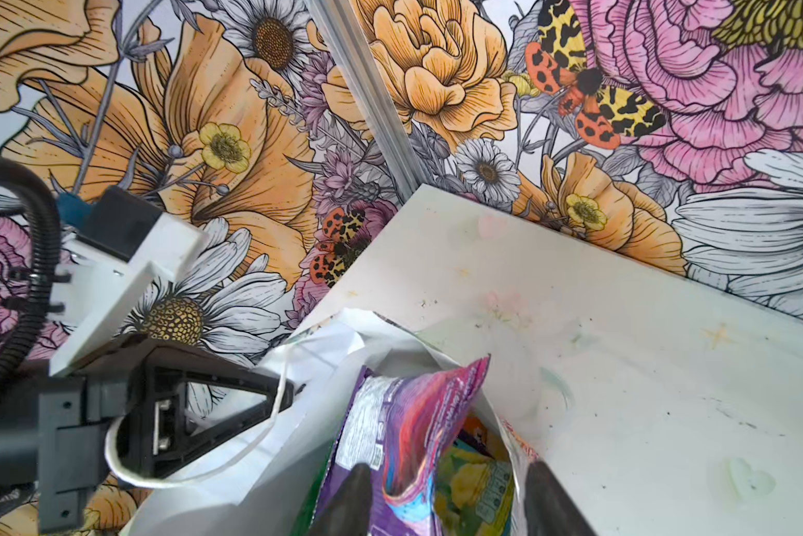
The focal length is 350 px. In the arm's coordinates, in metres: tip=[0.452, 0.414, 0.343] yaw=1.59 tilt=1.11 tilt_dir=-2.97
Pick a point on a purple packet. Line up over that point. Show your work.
Purple packet: at (403, 420)
Where the gripper would land: (542, 531)
Offset right in the picture ≈ -0.043 m
Offset up in the picture ≈ 0.038 m
Picture right, in the arm's axes = (cos(yaw), sin(yaw)) = (cos(1.59), sin(1.59)) = (-0.019, 1.000)
Picture up, in the arm's axes = (-sin(yaw), cos(yaw)) = (-1.000, -0.019)
Move = offset right × picture right + offset up × picture up = -0.043 × (-0.019, 1.000) + 0.038 × (-1.000, -0.019) = (-0.037, -0.044) m
Target = tip + move = (0.452, 0.414) + (-0.037, -0.044) = (0.415, 0.370) m
Distance to move = √((-0.037)² + (-0.044)²) = 0.057 m
Lined up before the move (within 0.02 m)? 0.057 ≥ 0.02, so no
